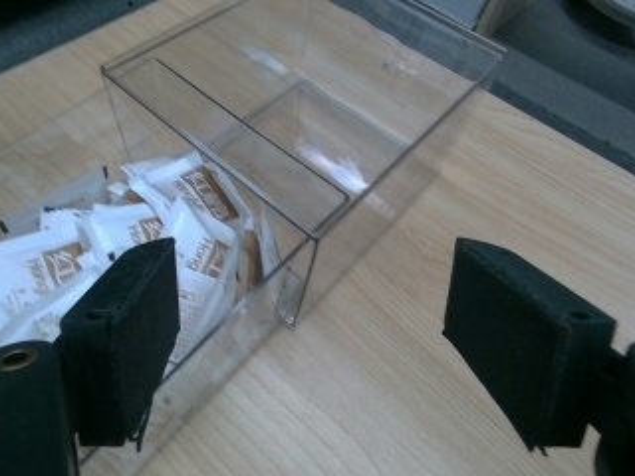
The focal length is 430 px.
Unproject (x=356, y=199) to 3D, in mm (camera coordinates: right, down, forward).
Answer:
(17, -18, 202)

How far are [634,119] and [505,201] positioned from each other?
1.319 meters

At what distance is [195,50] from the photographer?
0.267m

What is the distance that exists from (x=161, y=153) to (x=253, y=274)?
0.329ft

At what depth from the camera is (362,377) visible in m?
0.268

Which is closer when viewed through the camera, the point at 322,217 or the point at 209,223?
the point at 322,217

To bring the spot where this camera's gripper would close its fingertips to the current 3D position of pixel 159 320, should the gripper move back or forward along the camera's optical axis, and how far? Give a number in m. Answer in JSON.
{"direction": "back", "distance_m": 0.029}

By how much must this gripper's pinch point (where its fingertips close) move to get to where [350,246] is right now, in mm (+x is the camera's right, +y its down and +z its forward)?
(21, -1, 147)

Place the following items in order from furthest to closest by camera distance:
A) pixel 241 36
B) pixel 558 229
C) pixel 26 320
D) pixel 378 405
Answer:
pixel 558 229
pixel 241 36
pixel 378 405
pixel 26 320

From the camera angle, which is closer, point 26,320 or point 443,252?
point 26,320

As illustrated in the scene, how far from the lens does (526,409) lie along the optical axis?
0.079m

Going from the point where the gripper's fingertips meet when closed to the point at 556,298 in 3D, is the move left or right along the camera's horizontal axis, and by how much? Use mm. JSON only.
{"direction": "right", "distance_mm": 42}

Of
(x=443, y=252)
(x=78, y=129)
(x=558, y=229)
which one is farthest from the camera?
(x=558, y=229)

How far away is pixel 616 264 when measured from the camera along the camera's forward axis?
0.342 metres

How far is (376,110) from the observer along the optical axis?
37.6cm

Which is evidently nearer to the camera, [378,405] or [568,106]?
[378,405]

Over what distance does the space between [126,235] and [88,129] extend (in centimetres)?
6.7

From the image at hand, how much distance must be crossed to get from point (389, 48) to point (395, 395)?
24.2 cm

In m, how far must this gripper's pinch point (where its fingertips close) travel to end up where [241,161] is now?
0.126

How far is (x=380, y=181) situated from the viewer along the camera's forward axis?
209 millimetres

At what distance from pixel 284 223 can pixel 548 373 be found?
13.4 cm

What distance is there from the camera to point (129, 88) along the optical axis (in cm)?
22.7

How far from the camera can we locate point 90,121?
231mm

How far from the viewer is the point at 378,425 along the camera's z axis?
0.838 feet

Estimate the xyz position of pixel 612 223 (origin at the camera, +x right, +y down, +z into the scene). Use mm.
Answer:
(232, -12, 364)

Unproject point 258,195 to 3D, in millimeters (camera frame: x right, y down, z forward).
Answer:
(-27, -19, 194)

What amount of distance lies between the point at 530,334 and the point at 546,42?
5.762 feet
